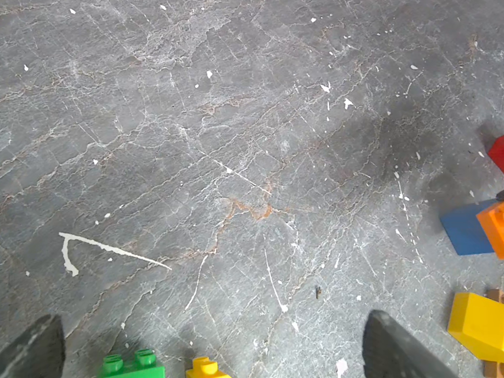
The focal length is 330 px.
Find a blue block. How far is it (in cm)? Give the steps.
Position in the image: (460, 224)
Edge pixels: (468, 205), (473, 254)
Apparent span = √((473 - 468)² + (254 - 205)²) = 49 px
Actual span ≈ 3.7 cm
Distance from the camera = focal length · actual span / apparent span = 330 · 3.7 / 49 = 24.9 cm
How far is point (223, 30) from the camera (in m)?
0.291
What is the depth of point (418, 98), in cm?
33.5
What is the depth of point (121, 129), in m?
0.230
